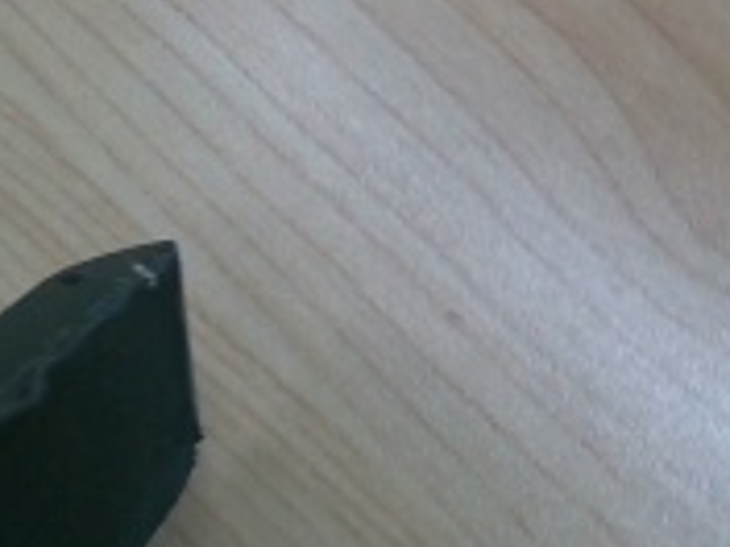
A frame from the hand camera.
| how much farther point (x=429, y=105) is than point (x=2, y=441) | 6 centimetres |
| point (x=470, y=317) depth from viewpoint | 11 centimetres |
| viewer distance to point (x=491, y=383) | 11 centimetres |
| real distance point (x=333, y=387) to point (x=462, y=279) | 2 centimetres |
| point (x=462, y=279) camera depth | 12 centimetres |
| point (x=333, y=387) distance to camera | 11 centimetres |
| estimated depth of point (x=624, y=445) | 10 centimetres |
